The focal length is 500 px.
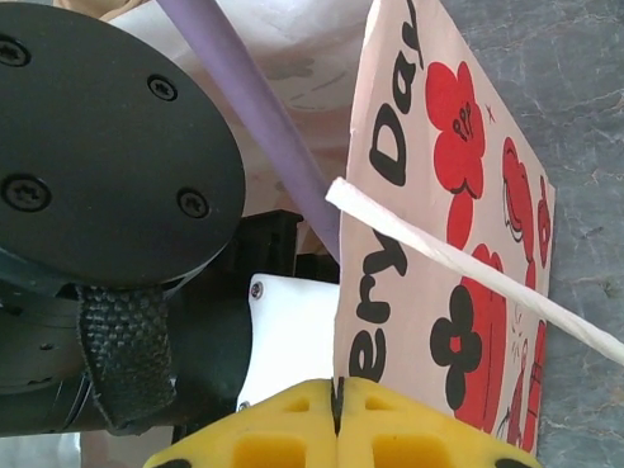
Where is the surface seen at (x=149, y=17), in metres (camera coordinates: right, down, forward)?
(-0.047, -0.062, 0.142)

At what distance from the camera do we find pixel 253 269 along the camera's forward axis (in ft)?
0.622

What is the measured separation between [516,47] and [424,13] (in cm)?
27.4

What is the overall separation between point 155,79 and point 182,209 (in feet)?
0.099

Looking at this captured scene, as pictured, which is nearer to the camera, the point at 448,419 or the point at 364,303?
the point at 448,419

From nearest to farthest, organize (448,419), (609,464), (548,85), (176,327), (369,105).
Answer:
(448,419)
(369,105)
(176,327)
(609,464)
(548,85)

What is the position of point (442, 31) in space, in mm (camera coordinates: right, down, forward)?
(35, -55, 130)

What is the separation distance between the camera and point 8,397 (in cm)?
13.1

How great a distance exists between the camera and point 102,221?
7.9cm

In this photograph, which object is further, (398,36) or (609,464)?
(609,464)

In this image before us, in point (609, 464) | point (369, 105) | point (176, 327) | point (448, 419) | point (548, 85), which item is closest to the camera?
point (448, 419)

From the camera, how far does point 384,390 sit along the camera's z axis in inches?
3.30

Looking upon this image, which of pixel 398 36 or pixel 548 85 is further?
pixel 548 85

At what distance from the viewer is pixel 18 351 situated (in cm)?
9.4

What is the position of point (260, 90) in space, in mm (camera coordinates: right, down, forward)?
(-9, -24, 84)

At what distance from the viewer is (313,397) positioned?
83 millimetres

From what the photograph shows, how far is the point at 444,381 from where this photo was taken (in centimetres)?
13.0

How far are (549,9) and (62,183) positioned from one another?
0.374 metres

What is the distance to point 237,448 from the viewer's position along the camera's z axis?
7.0 cm

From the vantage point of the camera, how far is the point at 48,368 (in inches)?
4.09

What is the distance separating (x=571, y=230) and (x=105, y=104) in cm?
30.6

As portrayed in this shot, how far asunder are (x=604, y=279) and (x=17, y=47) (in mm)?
325
